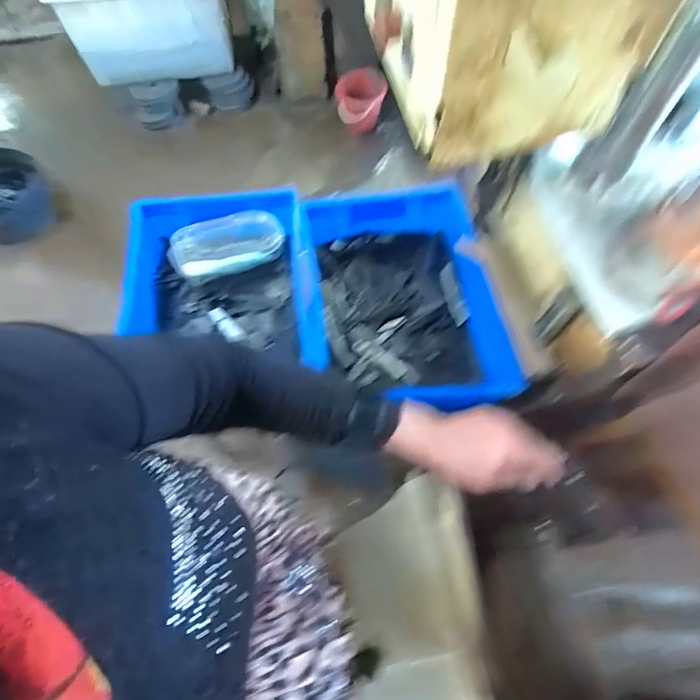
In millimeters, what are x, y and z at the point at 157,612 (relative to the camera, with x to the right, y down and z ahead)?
(-93, 127, 206)

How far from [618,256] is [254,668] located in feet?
1.83

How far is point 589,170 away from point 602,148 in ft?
0.09

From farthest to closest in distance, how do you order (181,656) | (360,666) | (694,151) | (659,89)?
(694,151), (659,89), (360,666), (181,656)

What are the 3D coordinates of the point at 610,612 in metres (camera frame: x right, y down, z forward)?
(0.293, 0.295, 0.480)

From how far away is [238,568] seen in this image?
0.789 feet

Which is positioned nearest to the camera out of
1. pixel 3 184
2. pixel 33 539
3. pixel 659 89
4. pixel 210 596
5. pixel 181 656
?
pixel 33 539

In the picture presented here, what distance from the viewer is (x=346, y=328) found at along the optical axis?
762 mm

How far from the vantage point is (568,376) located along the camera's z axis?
1.912 ft

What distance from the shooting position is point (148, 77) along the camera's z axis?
1.80 meters

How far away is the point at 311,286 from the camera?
0.80m

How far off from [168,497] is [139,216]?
0.69 meters

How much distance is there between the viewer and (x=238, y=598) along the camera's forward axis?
233 millimetres

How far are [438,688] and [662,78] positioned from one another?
78.7cm

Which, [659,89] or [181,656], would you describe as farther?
[659,89]

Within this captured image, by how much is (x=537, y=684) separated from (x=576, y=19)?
707mm

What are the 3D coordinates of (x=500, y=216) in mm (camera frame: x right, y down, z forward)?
(253, -225, 719)

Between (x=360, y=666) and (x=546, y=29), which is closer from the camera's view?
(x=546, y=29)

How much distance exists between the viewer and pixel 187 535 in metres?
0.24

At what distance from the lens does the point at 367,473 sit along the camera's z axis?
0.44m

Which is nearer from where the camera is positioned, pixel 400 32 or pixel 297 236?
pixel 400 32

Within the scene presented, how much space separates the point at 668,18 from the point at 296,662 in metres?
0.55

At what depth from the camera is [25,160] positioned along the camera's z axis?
5.632 feet
